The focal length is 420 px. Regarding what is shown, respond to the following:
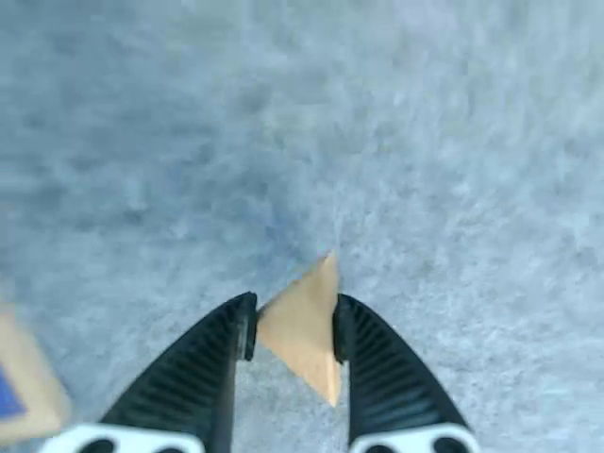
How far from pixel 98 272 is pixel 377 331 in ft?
0.31

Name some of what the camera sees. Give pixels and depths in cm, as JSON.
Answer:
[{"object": "tan triangle", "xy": [303, 330], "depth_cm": 11.9}]

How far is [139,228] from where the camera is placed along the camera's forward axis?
5.41 inches

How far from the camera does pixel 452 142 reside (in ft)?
0.42

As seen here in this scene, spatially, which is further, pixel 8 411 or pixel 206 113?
pixel 8 411

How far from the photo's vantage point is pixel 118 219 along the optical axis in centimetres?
13.6

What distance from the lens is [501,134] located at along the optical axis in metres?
0.13

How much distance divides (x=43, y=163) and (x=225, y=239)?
5.9 cm

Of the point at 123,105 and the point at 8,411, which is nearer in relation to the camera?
the point at 123,105

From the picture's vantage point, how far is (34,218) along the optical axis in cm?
13.6

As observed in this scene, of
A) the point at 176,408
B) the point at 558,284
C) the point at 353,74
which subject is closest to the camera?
the point at 176,408

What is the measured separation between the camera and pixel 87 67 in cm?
12.3

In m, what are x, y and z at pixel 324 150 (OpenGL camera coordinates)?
(0.003, 0.023, -0.130)

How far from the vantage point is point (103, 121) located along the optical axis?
0.13 metres

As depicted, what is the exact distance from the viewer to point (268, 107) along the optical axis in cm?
12.6

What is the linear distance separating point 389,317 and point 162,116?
0.322ft

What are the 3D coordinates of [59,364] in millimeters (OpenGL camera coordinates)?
(-91, -50, -153)

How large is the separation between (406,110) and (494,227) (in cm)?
4.7
